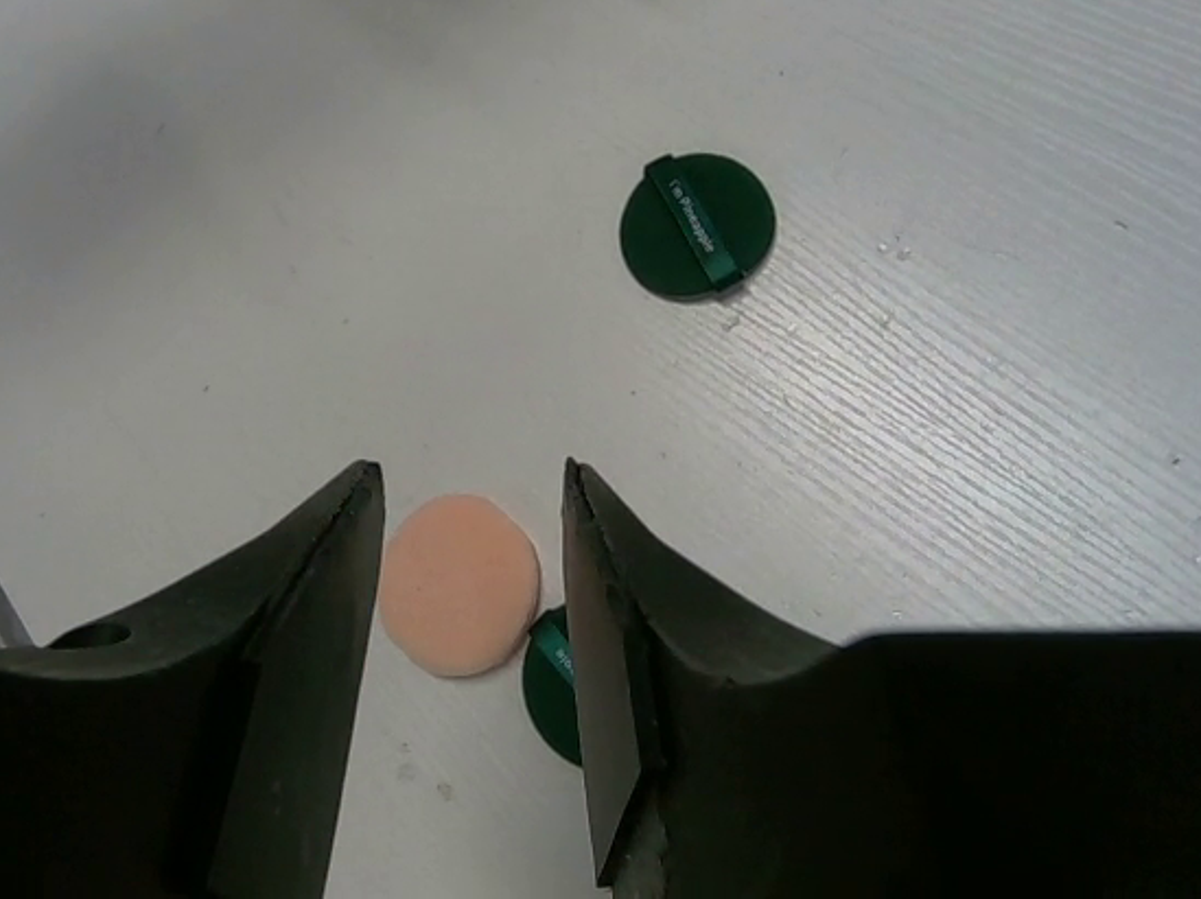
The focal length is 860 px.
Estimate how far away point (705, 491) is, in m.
0.272
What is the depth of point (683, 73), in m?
0.312
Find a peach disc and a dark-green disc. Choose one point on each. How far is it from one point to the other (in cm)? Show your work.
Peach disc: at (458, 585), depth ≈ 28.9 cm
Dark-green disc: at (554, 676), depth ≈ 27.0 cm
Gap across the image ≈ 4.0 cm
Depth gap = 28.9 - 27.0 = 1.9 cm
Distance = √(gap across the image² + depth gap²) = √(4.0² + 1.9²) = 4.4 cm
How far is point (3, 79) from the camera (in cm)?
48.2
